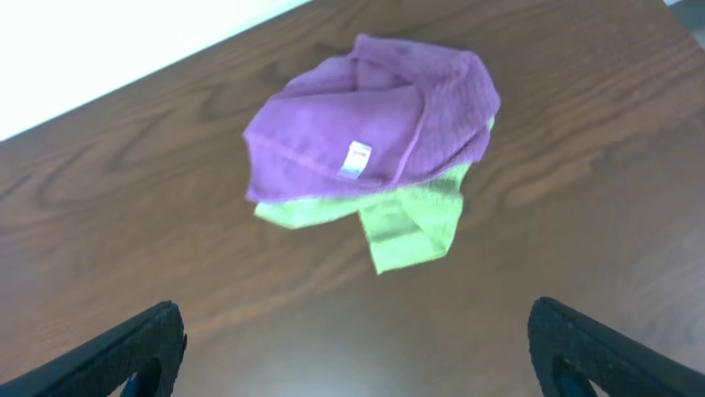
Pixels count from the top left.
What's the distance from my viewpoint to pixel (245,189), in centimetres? 42.2 centimetres
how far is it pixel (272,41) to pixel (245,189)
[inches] 7.8 inches
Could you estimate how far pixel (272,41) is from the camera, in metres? 0.464 metres
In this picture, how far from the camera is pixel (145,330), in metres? 0.079 metres
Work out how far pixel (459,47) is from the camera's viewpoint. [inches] 16.8 inches
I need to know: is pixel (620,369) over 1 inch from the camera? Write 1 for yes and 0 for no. 1
